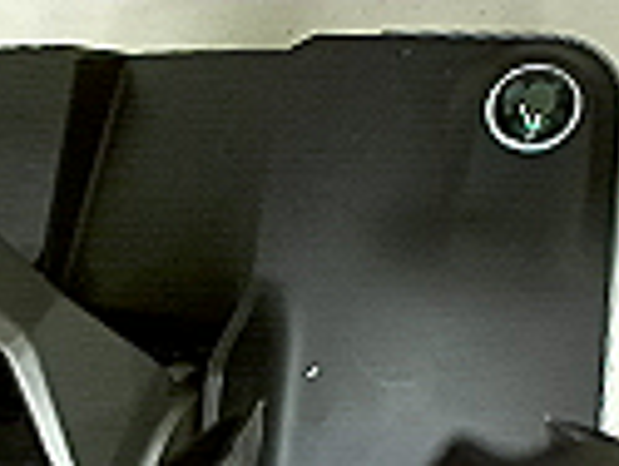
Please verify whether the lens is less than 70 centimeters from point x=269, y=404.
yes

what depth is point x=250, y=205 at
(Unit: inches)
14.0 inches or so.

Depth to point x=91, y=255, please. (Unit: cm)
Estimated at 40.4 centimeters.

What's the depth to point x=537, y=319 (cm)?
Point x=537, y=319 sits about 26.1 centimeters away.

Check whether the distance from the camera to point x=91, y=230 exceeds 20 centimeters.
yes

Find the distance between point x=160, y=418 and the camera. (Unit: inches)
Somewhere near 10.1 inches.

